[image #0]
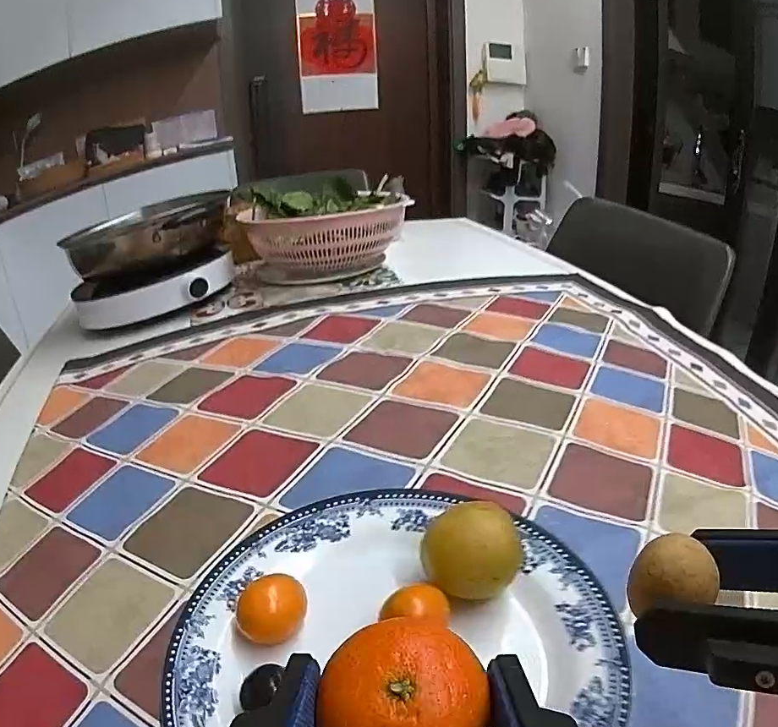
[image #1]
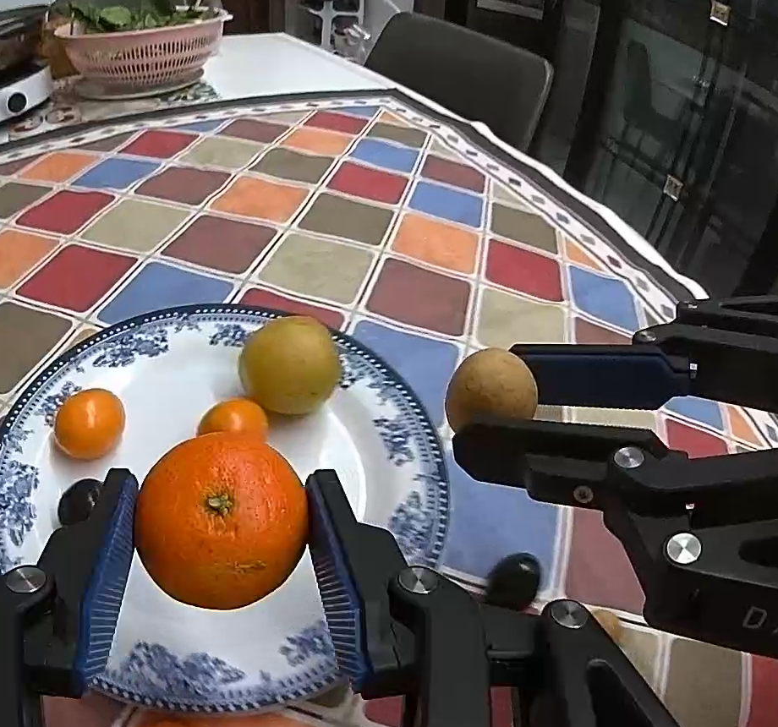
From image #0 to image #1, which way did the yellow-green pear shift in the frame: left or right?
Left.

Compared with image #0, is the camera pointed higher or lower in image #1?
Lower.

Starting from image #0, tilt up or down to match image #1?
Down.

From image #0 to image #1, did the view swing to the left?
No.

